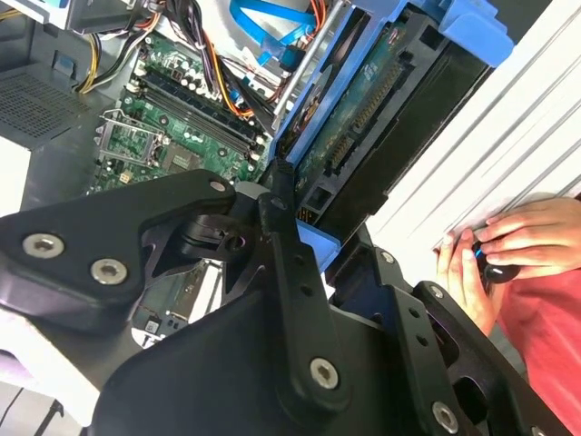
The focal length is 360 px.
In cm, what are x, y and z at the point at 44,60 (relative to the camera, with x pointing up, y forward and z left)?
(17.3, 39.7, 27.3)

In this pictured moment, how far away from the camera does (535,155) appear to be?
1.419ft

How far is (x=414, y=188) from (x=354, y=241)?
35.7 cm

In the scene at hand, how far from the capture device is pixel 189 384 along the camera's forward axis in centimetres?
6.1

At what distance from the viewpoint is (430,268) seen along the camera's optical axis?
0.535 meters

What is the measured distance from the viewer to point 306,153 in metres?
0.150

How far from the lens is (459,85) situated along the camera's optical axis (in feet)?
0.316

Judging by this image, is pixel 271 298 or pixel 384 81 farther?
pixel 384 81

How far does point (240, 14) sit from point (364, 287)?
0.195 meters

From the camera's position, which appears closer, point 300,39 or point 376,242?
point 300,39

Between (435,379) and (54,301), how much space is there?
0.078 metres

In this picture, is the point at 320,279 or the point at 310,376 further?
the point at 320,279

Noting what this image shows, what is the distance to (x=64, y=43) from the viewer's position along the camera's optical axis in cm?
38.7

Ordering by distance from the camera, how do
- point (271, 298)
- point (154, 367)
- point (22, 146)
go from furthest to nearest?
1. point (22, 146)
2. point (271, 298)
3. point (154, 367)

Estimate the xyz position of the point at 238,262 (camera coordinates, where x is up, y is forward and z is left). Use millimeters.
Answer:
(-15, 115, 16)

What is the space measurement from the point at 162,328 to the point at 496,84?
46.0cm

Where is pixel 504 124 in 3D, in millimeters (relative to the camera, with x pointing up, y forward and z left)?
(106, 417, -252)

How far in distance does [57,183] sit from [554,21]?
0.539 meters

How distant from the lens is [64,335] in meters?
0.064

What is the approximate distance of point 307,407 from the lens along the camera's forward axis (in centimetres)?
6.1

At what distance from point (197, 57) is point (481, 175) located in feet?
1.205

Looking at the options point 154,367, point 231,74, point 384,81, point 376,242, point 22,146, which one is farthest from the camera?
point 376,242

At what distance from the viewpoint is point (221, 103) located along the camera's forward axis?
1.289ft
